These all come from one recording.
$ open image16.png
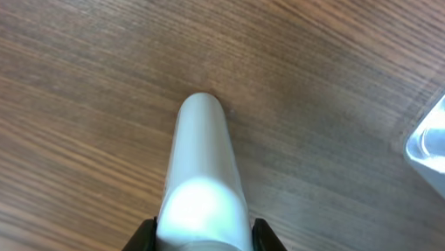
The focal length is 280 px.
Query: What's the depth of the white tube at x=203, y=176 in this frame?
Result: ~0.088 meters
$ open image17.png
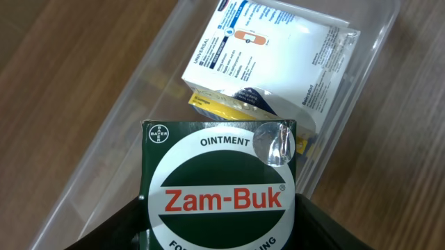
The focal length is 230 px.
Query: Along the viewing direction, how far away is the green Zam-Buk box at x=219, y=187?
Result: ~0.083 meters
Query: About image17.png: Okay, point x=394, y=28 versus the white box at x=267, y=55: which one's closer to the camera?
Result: the white box at x=267, y=55
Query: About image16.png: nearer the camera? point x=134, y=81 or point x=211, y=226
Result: point x=211, y=226
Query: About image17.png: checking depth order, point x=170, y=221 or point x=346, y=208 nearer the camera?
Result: point x=170, y=221
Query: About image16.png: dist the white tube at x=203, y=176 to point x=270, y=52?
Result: ~0.094 meters
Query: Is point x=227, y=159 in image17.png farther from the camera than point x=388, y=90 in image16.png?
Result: nope
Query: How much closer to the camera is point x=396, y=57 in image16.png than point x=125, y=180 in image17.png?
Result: 0.084 meters
